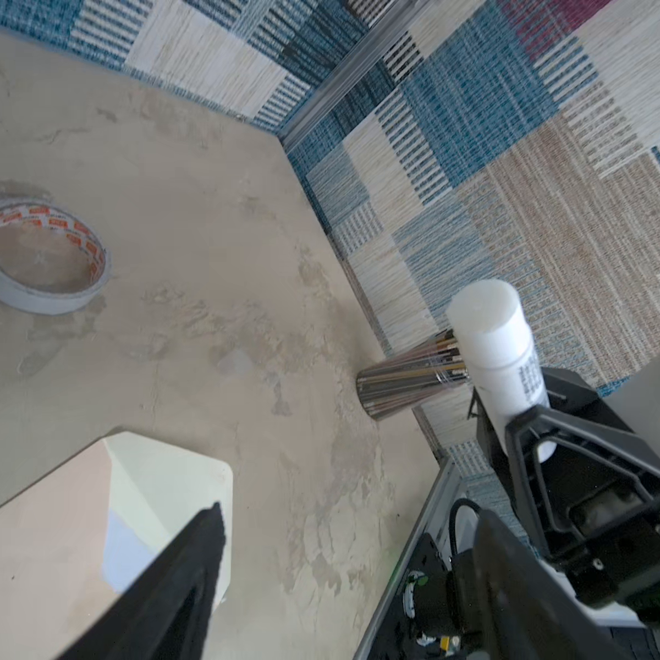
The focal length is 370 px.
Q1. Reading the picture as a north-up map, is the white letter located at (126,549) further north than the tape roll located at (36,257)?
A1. no

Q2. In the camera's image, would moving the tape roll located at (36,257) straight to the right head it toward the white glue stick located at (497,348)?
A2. yes

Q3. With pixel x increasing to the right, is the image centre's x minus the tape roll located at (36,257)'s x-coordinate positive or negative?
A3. positive

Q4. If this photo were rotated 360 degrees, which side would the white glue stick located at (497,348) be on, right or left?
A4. right

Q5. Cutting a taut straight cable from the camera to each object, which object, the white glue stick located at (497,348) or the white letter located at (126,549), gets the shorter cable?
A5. the white glue stick

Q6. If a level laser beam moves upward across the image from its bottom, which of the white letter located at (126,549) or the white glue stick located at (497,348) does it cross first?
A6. the white letter

